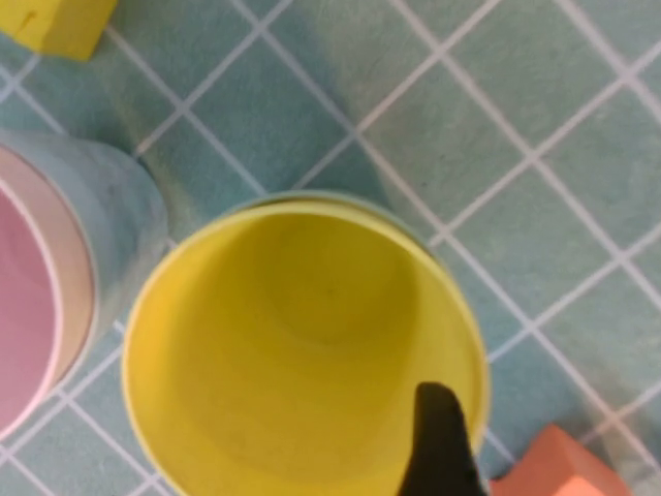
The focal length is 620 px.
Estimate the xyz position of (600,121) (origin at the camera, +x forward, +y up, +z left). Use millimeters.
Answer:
(212, 46, -93)

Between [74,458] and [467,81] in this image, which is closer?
[467,81]

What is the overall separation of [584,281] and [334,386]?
0.099 meters

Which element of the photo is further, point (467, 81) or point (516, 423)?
point (516, 423)

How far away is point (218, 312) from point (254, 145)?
6.6cm

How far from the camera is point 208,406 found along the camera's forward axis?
169 mm

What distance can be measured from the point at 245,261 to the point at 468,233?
0.262 feet

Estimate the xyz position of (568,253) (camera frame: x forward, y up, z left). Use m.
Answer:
(0.223, 0.001, -0.087)

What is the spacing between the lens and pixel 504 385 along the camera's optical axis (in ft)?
0.774

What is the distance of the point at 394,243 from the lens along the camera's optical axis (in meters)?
0.219

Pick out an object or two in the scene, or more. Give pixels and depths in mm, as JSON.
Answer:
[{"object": "yellow cup", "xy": [301, 340], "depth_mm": 224}]

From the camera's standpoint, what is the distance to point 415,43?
21.1 centimetres

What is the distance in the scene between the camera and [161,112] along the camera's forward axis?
22.2cm

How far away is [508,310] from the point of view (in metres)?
0.229

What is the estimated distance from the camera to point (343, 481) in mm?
164

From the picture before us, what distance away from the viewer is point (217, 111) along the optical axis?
0.723ft

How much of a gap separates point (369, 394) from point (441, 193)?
7.6 cm
